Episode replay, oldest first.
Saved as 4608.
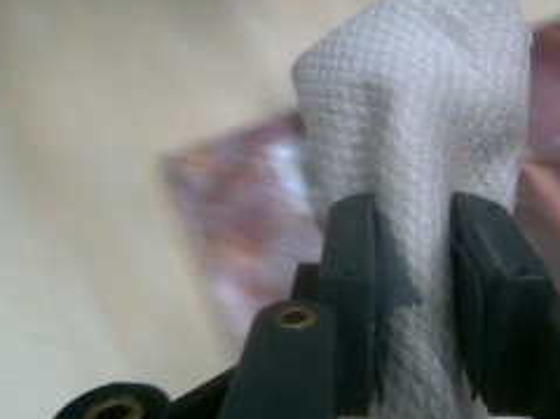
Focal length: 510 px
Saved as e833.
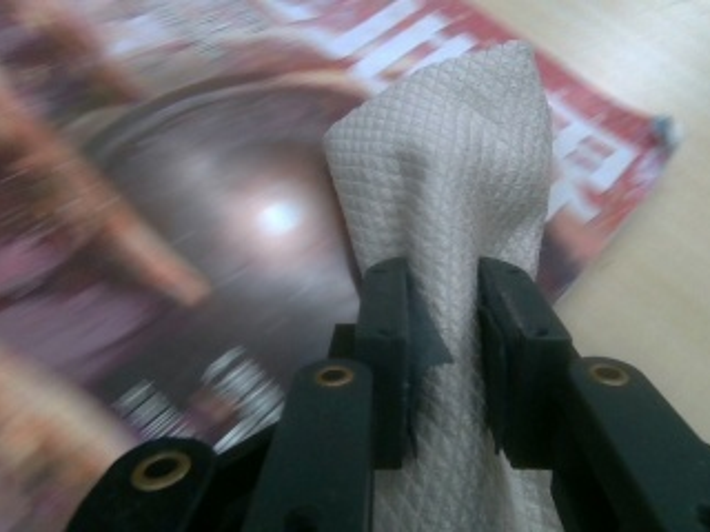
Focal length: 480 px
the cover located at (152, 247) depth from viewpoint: 11.9 cm.
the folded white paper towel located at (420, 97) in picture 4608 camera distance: 8.2 cm.
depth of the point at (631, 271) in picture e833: 13.2 cm.
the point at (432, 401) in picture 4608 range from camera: 7.1 cm.
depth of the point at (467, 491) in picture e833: 7.2 cm.
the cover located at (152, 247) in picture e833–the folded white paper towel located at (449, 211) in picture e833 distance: 7.4 cm.
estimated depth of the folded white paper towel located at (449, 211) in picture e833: 8.2 cm.
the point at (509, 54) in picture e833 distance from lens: 9.3 cm.
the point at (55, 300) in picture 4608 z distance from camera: 12.1 cm.
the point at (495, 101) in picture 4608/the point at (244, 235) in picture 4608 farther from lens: The point at (244, 235) in picture 4608.
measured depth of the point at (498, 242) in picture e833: 9.3 cm.
